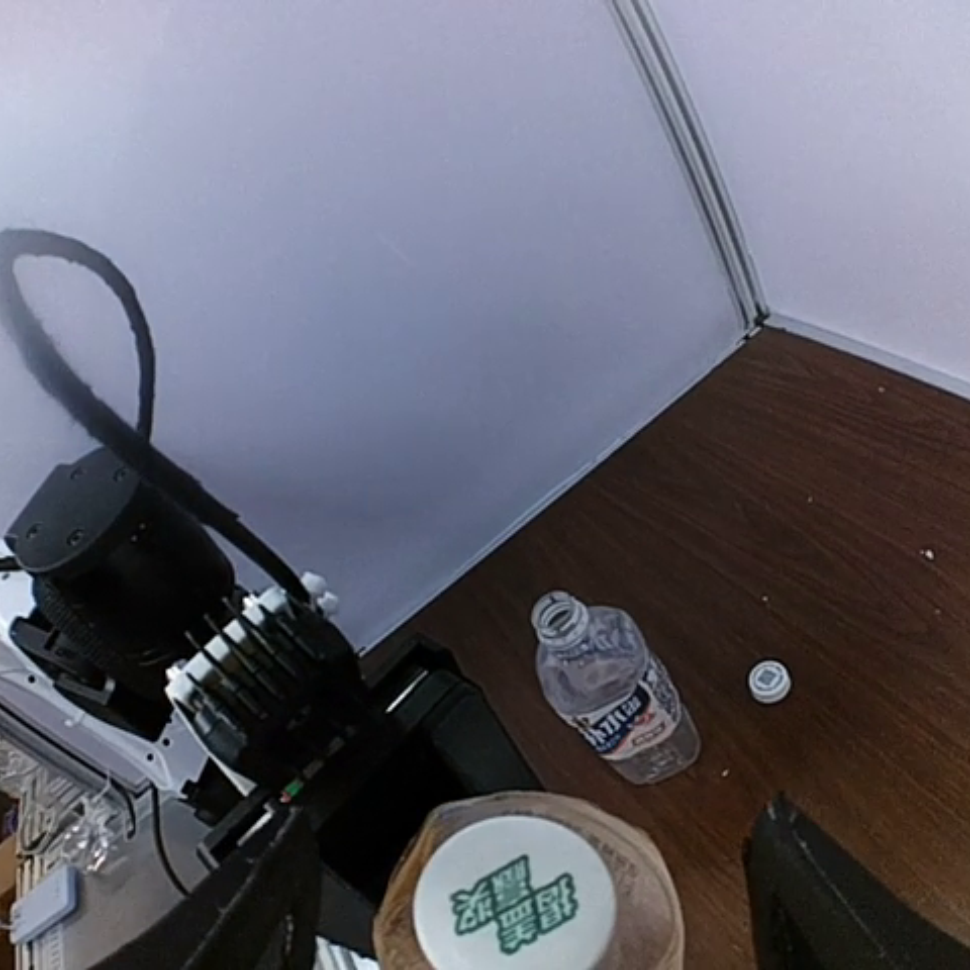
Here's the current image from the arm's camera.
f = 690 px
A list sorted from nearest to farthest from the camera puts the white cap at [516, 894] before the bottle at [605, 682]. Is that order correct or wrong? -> correct
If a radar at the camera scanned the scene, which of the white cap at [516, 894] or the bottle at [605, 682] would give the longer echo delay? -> the bottle
